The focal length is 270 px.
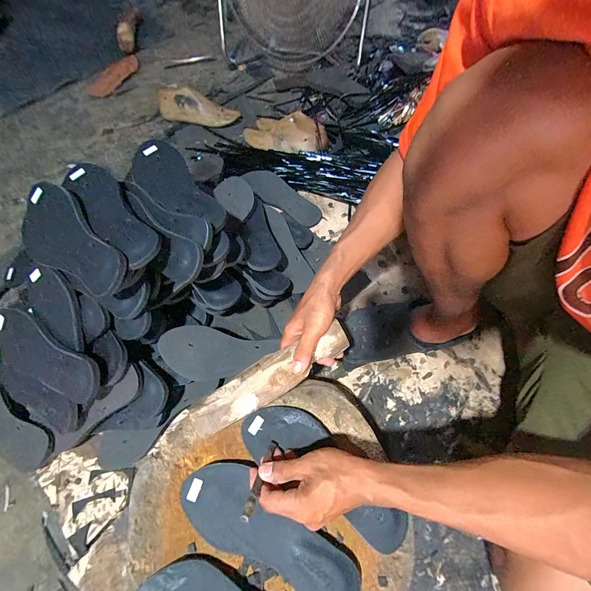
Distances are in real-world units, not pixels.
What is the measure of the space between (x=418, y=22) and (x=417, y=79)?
1.977 feet

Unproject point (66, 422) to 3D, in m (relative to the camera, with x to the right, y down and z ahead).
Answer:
(-0.363, 0.202, 0.431)

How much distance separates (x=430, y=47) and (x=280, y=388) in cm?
129.2

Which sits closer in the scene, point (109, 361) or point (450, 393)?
point (109, 361)

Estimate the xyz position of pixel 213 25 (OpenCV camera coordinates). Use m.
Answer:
(-0.396, -1.307, 1.319)

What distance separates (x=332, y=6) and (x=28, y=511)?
58.14 inches

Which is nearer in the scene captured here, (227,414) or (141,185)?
(227,414)

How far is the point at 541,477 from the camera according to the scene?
24.6cm

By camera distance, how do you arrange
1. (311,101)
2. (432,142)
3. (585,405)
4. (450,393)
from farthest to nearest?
1. (311,101)
2. (450,393)
3. (585,405)
4. (432,142)

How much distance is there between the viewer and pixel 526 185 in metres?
0.195

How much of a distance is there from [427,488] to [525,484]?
85 millimetres

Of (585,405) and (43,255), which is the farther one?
(43,255)

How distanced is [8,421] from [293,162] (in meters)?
0.796

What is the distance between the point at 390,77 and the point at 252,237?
88.2cm

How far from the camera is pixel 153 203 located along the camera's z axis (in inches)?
17.07

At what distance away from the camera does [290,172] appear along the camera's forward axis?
0.716 m

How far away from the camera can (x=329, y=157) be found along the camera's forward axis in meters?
0.753

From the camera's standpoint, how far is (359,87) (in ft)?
3.023

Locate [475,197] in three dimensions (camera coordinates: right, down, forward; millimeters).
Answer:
(140, -76, 212)

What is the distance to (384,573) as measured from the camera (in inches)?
13.33

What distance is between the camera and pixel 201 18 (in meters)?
1.263

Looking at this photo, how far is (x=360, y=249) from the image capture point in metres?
0.390

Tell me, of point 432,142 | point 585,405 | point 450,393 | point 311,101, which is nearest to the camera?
point 432,142
